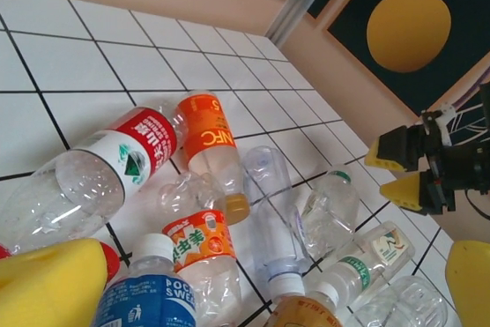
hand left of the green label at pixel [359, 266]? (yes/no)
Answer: Yes
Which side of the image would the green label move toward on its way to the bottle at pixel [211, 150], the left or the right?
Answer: Left
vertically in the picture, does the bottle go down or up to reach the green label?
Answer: Down
